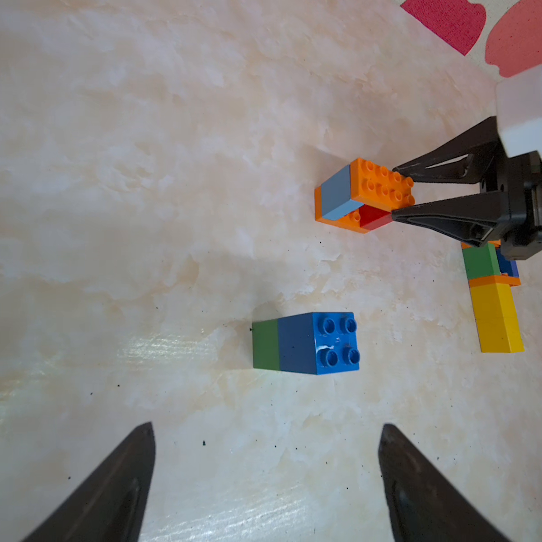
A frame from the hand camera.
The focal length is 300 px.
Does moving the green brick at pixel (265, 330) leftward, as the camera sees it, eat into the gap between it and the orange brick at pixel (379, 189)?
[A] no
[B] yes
A
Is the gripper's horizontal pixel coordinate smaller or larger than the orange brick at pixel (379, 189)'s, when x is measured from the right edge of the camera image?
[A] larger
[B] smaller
A
